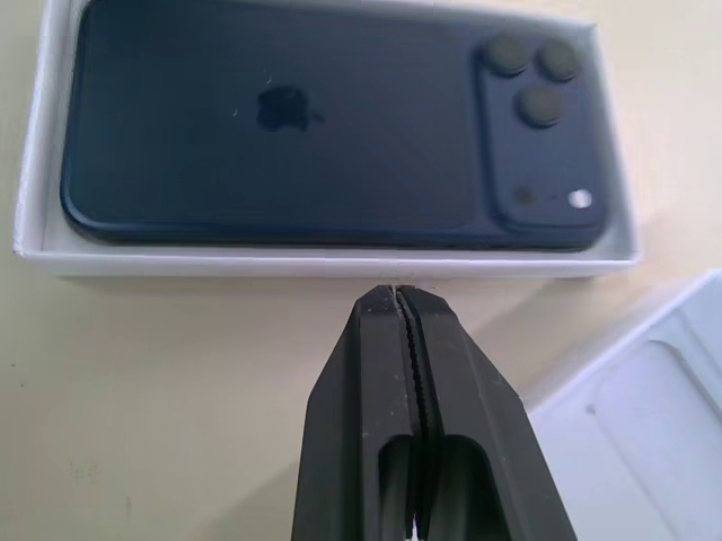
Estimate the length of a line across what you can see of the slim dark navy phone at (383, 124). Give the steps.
Real size ≈ 15.9 cm
Edge pixels: (69, 119), (593, 128)
Size in the image = √((593 - 69)² + (128 - 119)²) = 524 px
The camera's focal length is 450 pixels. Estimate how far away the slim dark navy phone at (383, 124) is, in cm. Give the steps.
Depth = focal length × real size / size in the image = 450 × 15.9 / 524 = 13.7 cm
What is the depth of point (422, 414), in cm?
6.1
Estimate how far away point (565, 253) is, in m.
0.151
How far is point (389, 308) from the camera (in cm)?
8.0
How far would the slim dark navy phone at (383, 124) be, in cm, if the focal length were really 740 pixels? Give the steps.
Depth = focal length × real size / size in the image = 740 × 15.9 / 524 = 22.5 cm
